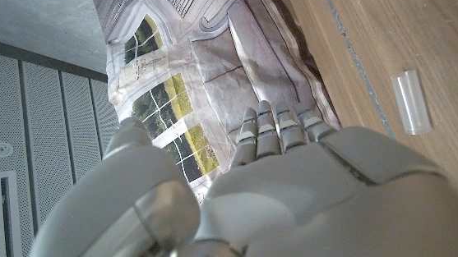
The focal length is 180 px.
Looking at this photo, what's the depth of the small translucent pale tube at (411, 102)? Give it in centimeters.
19.7
